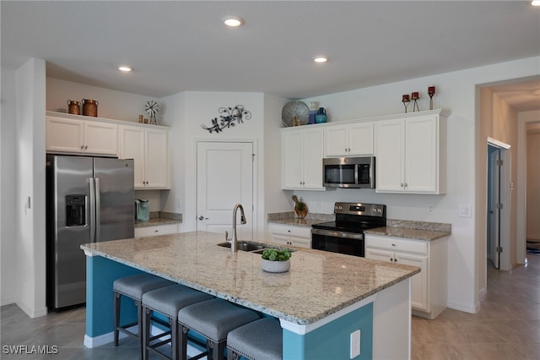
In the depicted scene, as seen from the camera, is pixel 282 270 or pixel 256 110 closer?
pixel 282 270

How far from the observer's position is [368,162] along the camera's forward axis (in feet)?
14.7

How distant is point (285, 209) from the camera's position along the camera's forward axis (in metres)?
5.53

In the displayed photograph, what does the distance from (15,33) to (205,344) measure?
296cm

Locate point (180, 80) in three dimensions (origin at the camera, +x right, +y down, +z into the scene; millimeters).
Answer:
(-1102, -1216, 4531)

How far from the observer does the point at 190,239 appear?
346cm

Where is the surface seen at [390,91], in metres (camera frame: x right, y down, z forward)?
(1.51, -1.11, 4.64)

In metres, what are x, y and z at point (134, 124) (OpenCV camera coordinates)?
(-1.82, -0.74, 4.96)

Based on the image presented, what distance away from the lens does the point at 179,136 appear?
522 cm

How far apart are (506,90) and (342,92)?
6.92ft

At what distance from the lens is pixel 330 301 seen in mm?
1755

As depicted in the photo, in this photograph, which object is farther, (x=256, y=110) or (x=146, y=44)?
(x=256, y=110)

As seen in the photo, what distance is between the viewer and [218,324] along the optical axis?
213cm

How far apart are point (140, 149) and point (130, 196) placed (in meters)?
0.82

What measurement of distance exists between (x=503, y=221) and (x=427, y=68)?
3398mm

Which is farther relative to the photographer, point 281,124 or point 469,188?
point 281,124

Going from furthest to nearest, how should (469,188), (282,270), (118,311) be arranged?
1. (469,188)
2. (118,311)
3. (282,270)

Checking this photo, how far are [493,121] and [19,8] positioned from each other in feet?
17.4

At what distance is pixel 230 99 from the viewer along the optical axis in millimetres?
5141

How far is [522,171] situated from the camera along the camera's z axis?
21.0 ft

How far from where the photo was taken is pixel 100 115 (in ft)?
16.3

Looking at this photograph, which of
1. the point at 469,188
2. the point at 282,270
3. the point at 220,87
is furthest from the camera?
the point at 220,87

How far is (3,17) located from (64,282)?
263 centimetres
